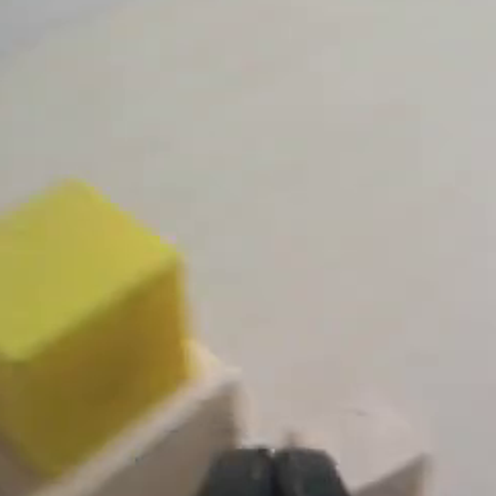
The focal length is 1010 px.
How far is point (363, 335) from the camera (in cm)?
47.8
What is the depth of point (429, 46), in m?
0.668
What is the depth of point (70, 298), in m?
0.294
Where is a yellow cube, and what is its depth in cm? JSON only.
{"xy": [58, 312], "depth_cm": 29.0}
